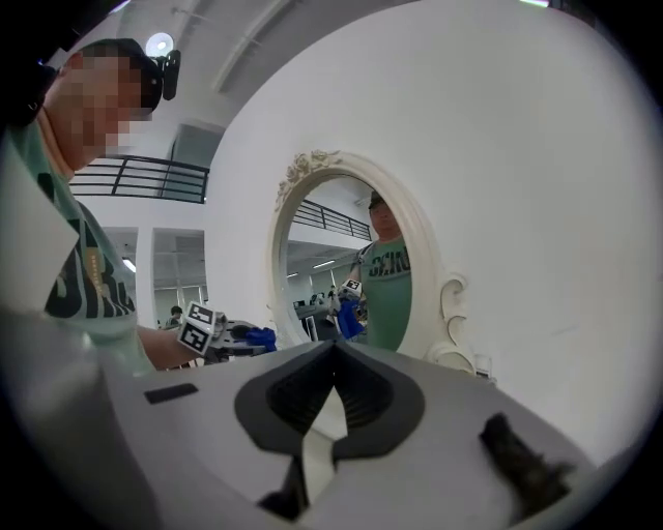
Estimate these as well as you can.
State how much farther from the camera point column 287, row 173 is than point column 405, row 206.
~6.9 in
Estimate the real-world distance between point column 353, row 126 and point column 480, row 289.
~18.0 in
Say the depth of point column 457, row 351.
~7.9 in
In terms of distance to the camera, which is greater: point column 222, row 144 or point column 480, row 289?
point column 222, row 144
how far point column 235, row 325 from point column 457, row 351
~17.9 in
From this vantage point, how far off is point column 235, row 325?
~12.8 in
